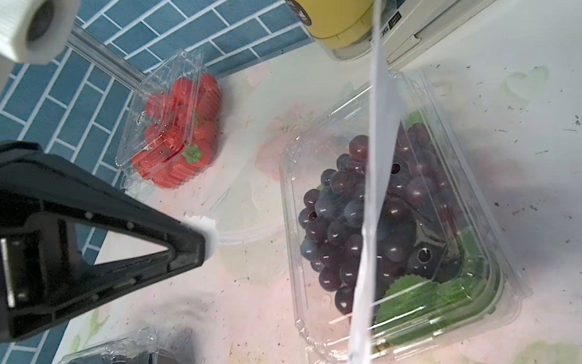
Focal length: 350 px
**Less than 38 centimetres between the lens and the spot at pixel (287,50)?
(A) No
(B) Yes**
(A)

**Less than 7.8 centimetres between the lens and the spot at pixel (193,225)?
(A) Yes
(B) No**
(B)

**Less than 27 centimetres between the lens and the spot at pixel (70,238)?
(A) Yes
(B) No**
(A)

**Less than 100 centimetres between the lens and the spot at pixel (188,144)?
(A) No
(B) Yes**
(B)

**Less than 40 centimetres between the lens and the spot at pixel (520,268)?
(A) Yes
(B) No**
(A)

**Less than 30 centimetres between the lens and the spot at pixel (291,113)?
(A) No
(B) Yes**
(A)

